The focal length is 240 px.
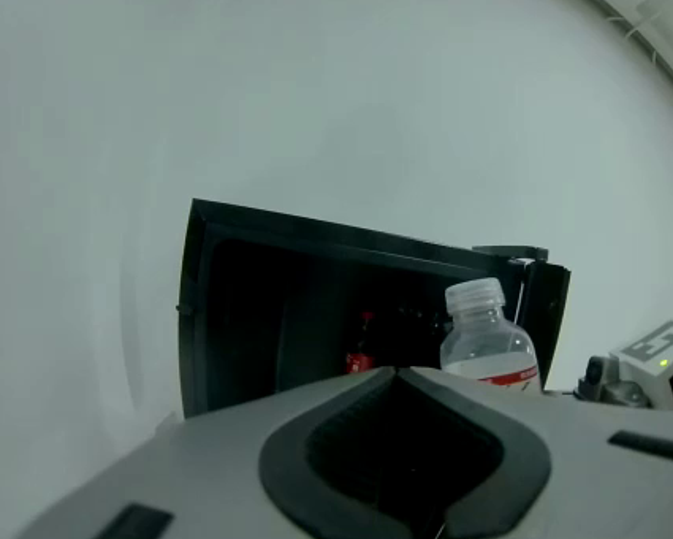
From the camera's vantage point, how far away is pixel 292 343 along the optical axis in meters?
0.52

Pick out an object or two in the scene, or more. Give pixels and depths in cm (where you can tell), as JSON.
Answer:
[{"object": "fridge", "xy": [287, 314], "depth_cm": 51.2}, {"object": "bottle", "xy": [490, 341]}]

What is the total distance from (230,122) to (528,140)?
0.84m

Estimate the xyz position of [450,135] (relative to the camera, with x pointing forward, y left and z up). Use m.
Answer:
(0.523, -0.285, 0.357)

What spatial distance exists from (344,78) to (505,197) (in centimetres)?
55.0

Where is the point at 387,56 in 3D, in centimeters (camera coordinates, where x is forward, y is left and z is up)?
(52.4, -10.9, 60.2)

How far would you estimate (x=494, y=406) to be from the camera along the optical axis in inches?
2.40

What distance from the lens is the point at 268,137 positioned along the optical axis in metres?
0.56

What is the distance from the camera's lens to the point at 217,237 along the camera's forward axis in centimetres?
22.9

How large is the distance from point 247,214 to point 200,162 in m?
0.48

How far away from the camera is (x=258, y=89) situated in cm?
54.5

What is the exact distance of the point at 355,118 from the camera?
21.38 inches

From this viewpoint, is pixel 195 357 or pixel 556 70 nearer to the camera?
pixel 195 357

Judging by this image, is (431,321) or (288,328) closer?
(431,321)

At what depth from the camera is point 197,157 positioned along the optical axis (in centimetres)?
56.5

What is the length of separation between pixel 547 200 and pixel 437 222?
1.235 ft

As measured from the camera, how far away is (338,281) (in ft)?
1.58

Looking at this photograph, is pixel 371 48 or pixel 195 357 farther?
pixel 371 48
